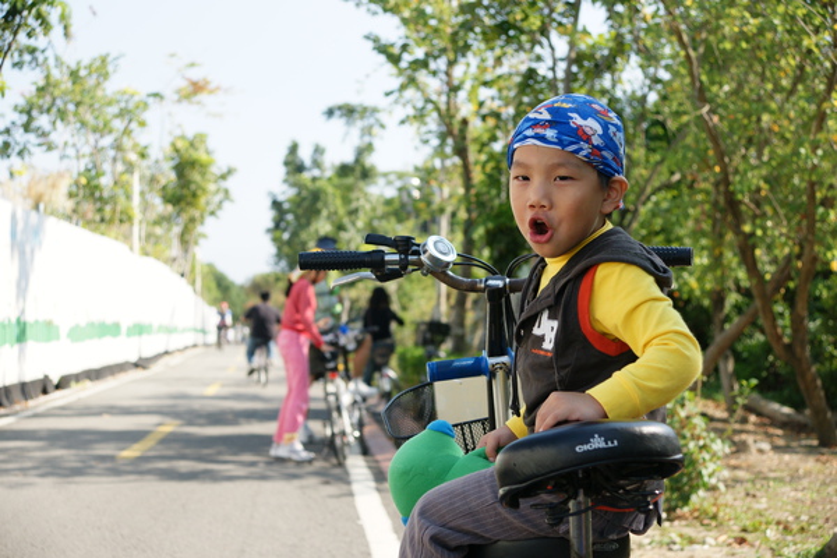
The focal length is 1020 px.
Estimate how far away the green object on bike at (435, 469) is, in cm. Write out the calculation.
Opposite edges: (396, 508), (484, 449)
True size ≈ 25.6 cm
Apparent size = √((484 - 396)² + (508 - 449)²) = 106 px
Distance from the camera = focal length × true size / apparent size = 1020 × 25.6 / 106 = 246.3 cm
